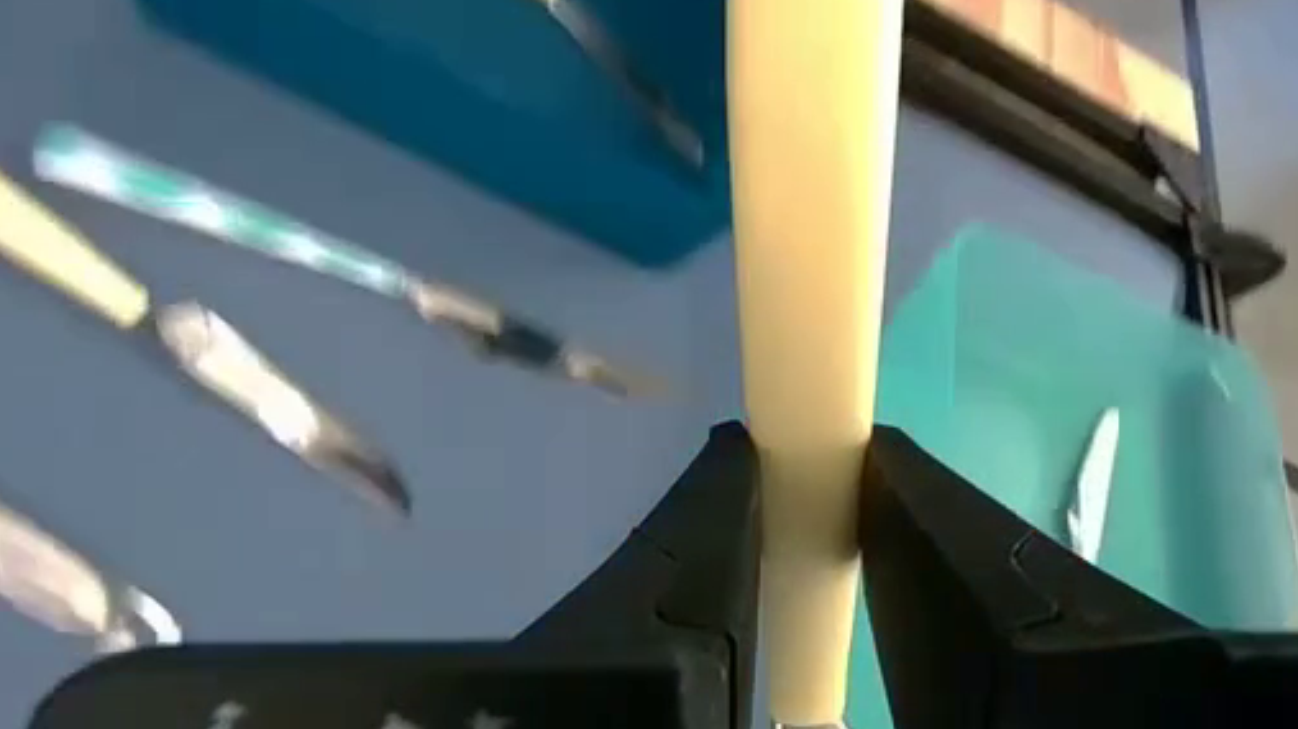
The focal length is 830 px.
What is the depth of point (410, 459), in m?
0.287
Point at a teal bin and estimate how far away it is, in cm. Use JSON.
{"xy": [1025, 346], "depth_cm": 43.4}
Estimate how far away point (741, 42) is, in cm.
9.0
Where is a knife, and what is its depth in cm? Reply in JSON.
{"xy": [93, 167], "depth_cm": 28.3}
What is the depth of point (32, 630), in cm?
22.5
